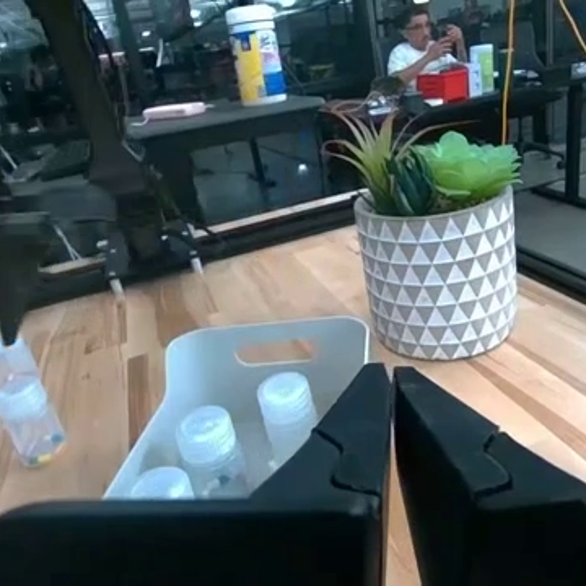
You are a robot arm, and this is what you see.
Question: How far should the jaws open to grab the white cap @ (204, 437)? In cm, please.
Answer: ~3.1cm.

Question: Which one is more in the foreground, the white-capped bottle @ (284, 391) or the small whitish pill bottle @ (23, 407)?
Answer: The white-capped bottle.

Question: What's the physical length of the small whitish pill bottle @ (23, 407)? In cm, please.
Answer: ~6.8cm.

